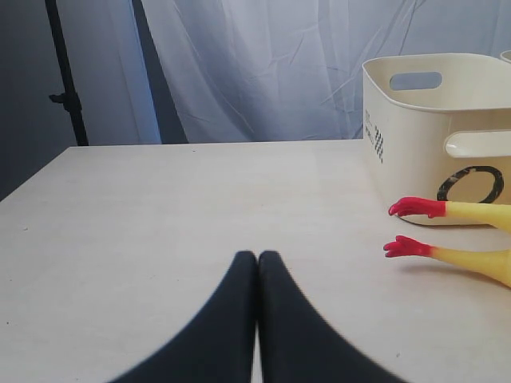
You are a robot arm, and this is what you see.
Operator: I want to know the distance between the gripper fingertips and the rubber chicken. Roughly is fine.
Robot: approximately 314 millimeters
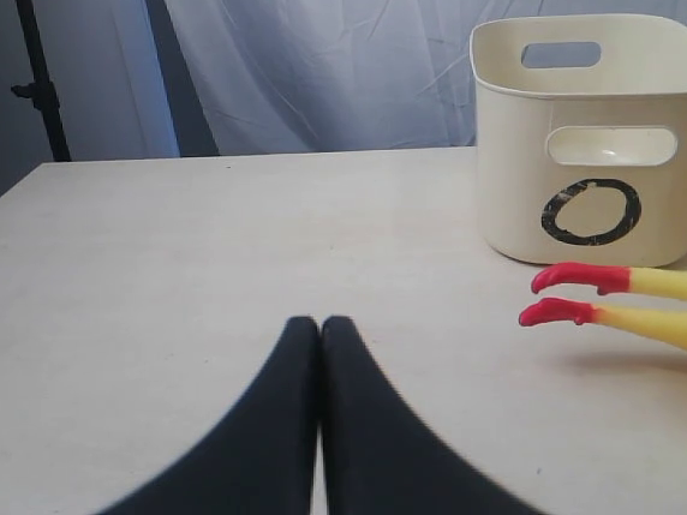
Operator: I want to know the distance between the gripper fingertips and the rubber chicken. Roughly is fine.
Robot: approximately 314 millimeters
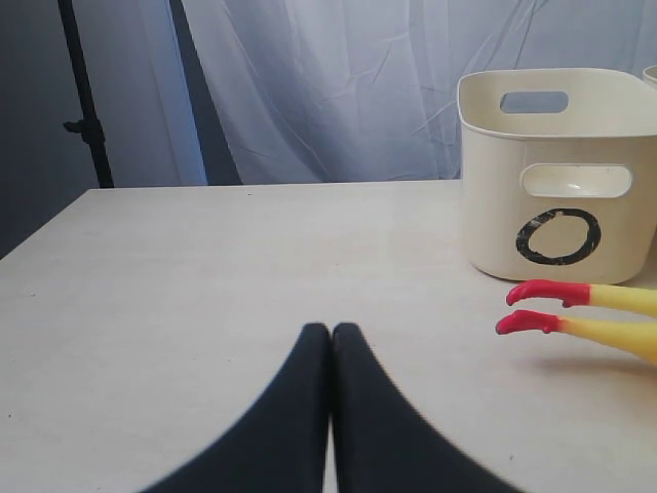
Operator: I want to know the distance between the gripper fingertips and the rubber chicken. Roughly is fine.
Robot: approximately 313 millimeters
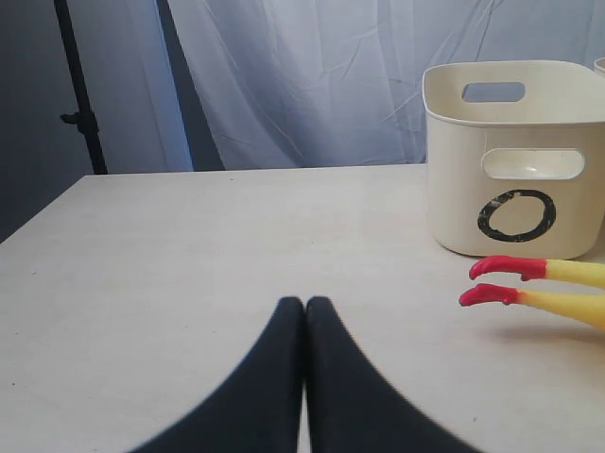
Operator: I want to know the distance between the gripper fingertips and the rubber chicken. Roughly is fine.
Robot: approximately 314 millimeters
